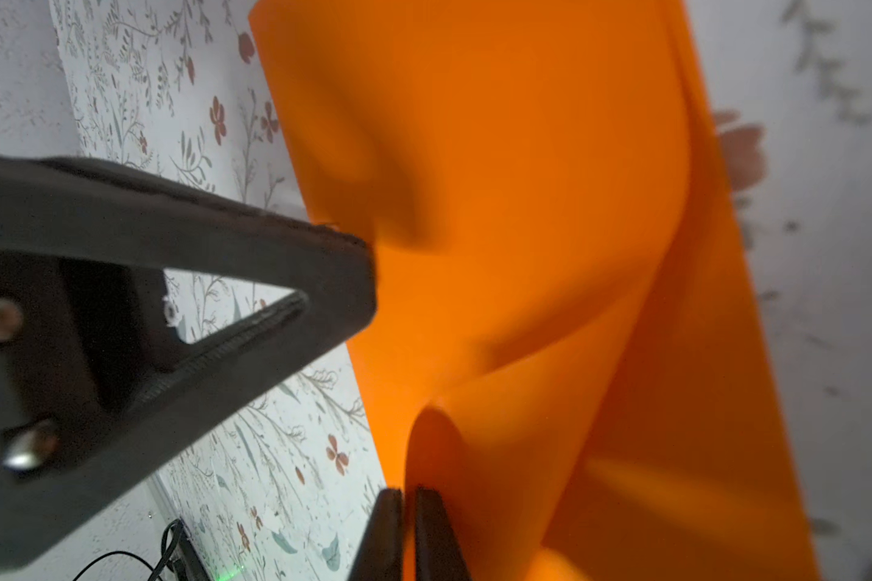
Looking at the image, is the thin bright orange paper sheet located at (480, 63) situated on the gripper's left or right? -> right
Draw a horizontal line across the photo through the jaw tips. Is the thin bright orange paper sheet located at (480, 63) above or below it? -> above
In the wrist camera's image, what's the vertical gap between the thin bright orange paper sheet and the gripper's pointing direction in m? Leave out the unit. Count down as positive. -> -0.087
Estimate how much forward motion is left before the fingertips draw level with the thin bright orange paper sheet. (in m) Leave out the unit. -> 0.018
